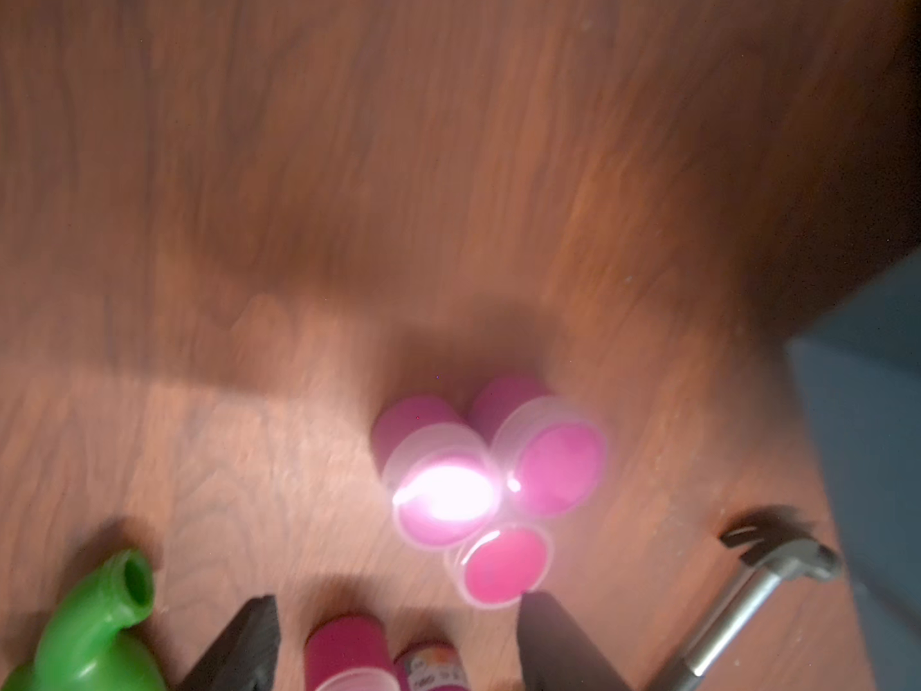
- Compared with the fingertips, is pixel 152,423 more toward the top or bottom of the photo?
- top
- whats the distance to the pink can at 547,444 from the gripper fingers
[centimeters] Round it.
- 6 cm
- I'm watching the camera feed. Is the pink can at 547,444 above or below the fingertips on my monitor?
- above
